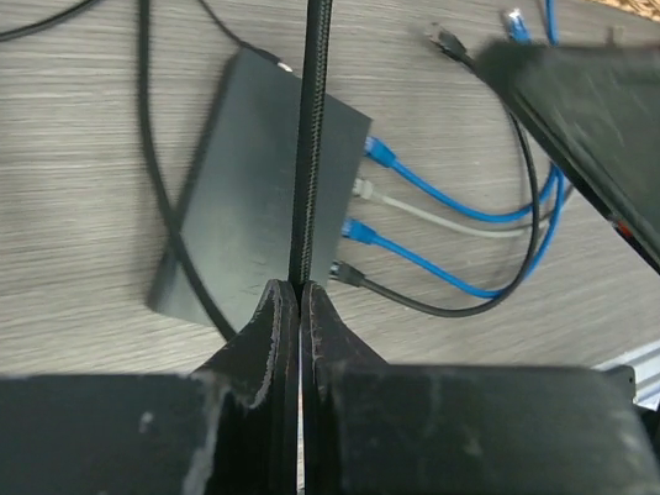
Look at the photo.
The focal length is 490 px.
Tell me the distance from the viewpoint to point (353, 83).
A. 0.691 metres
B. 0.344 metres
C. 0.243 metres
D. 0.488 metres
B.
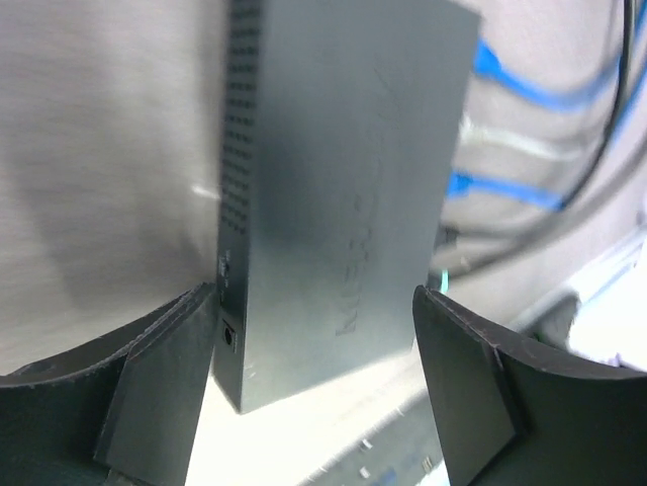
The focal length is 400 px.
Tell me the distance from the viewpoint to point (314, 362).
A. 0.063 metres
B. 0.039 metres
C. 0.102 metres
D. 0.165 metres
D.
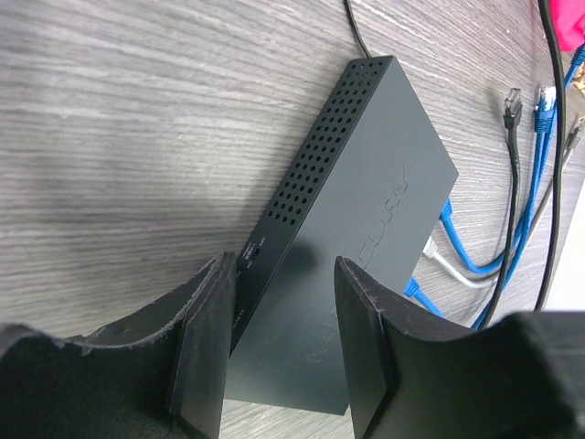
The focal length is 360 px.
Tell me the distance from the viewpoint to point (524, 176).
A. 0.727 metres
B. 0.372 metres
B.
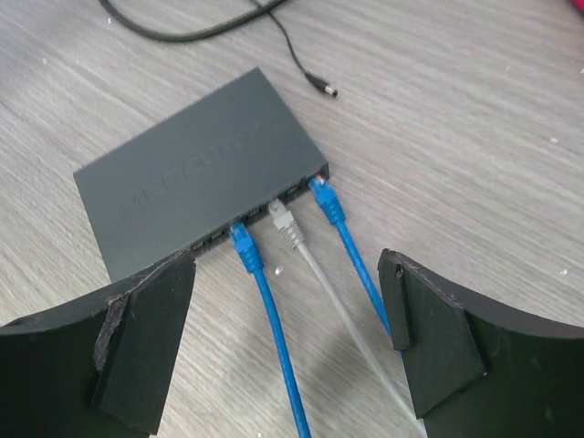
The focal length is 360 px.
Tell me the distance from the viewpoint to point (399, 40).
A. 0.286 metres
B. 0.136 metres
A.
